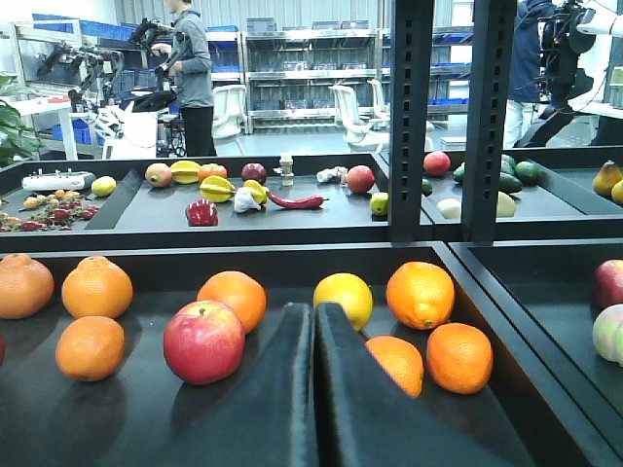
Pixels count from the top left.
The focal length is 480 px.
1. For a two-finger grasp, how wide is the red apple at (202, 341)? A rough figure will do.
9 centimeters
